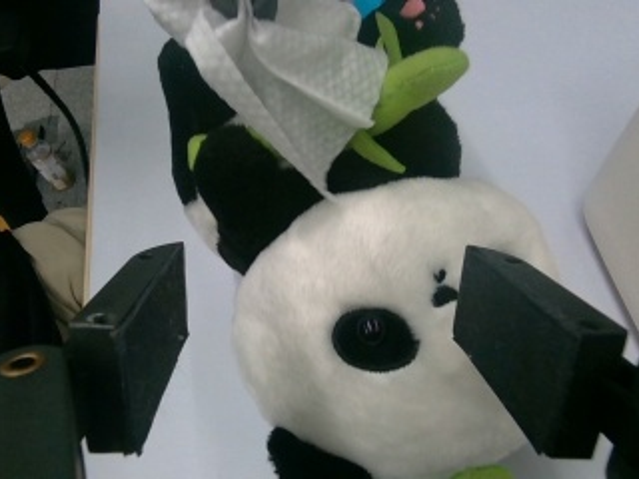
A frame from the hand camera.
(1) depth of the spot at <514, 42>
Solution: The camera is 37.9 centimetres from the spot at <514, 42>.
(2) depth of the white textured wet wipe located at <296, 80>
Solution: The camera is 13.8 centimetres from the white textured wet wipe located at <296, 80>.
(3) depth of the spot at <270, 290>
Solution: The camera is 16.2 centimetres from the spot at <270, 290>.
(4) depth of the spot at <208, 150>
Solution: The camera is 17.7 centimetres from the spot at <208, 150>.
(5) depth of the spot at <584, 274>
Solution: The camera is 26.0 centimetres from the spot at <584, 274>.
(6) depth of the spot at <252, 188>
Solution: The camera is 17.8 centimetres from the spot at <252, 188>.
